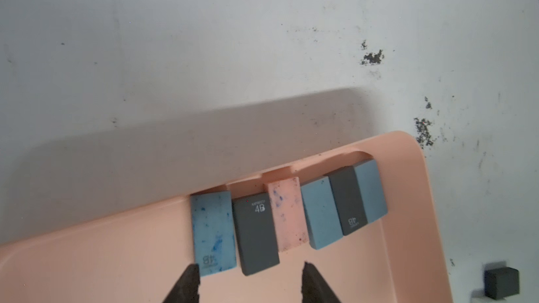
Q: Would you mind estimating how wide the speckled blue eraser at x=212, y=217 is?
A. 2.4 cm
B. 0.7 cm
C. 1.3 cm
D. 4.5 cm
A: A. 2.4 cm
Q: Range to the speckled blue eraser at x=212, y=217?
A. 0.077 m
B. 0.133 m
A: B. 0.133 m
